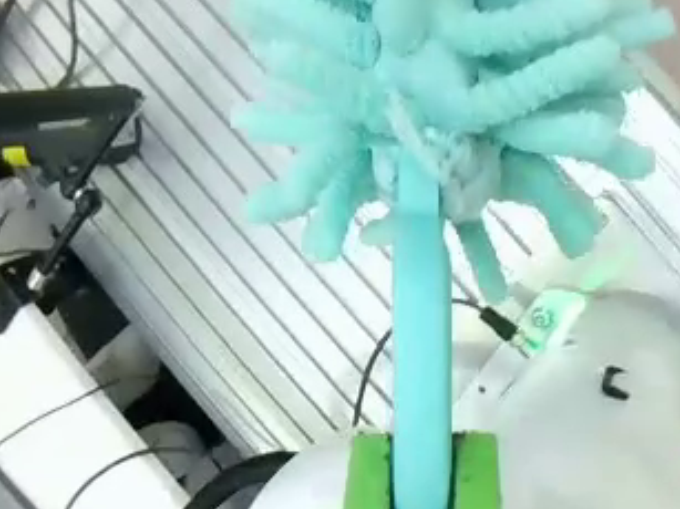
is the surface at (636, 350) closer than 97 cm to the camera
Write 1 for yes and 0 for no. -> 1
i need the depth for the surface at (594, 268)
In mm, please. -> 569 mm or so.
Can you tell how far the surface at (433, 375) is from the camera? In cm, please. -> 12.5 cm, roughly.
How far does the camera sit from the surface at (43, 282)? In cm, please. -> Roughly 69.5 cm from the viewpoint.
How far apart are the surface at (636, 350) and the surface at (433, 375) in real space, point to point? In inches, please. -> Best guess: 16.5 in.
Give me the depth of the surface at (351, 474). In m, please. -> Depth: 0.129 m.
